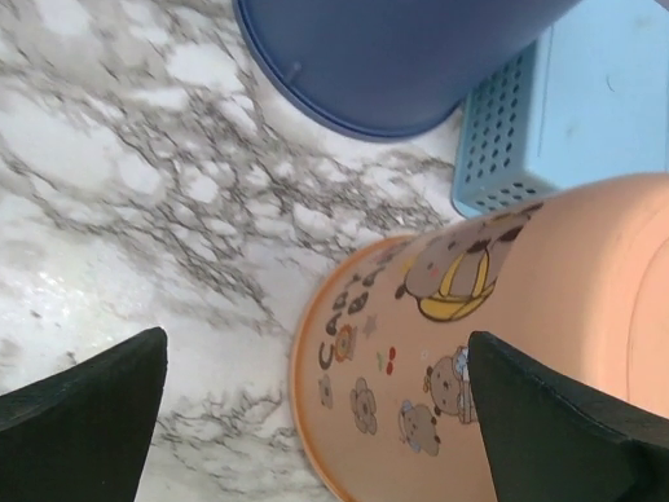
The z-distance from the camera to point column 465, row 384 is 8.4 inches.
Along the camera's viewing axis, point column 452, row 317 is 9.3 inches out.
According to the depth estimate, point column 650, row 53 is 20.5 inches from the camera.
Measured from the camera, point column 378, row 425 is 10.7 inches away.
